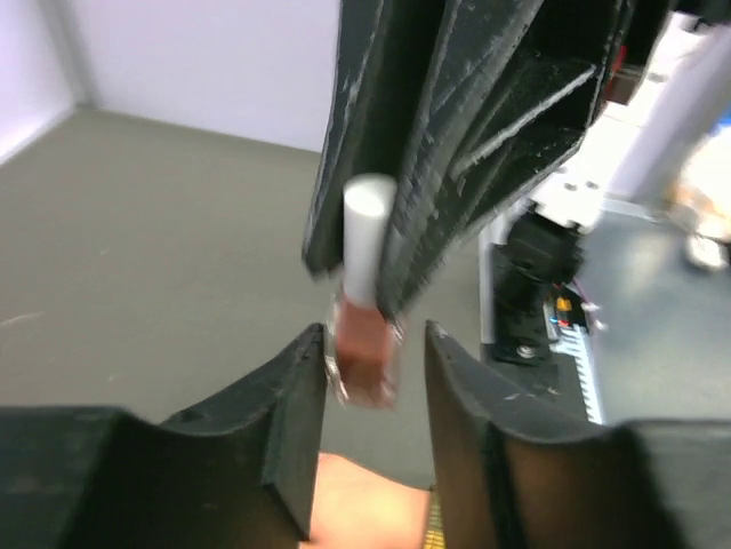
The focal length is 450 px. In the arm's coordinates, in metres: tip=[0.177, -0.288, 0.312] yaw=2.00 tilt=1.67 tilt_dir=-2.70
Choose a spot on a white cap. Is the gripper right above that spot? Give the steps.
White cap: at (369, 193)
Spot straight below the gripper: (374, 332)
Gap right in the image ≈ -0.006 m
Gap up in the image ≈ -0.008 m (as if seen from straight overhead; perspective puts the point's pixel above the landing spot)
Image right, in the arm's axes = (cos(yaw), sin(yaw)) = (cos(2.00), sin(2.00)) = (-0.416, 0.909)
Image up, in the arm's axes = (-sin(yaw), cos(yaw)) = (-0.909, -0.416)
Move = gap right · image right + gap up · image up = -0.006 · (-0.416, 0.909) + (-0.008) · (-0.909, -0.416) = (0.010, -0.002) m
New position = tip + move = (0.177, -0.288) + (0.010, -0.002) = (0.187, -0.290) m
Length of the move = √(0.010² + (-0.002)²) = 0.010 m
Lined up (within 0.02 m)? 0.010 < 0.02, so yes
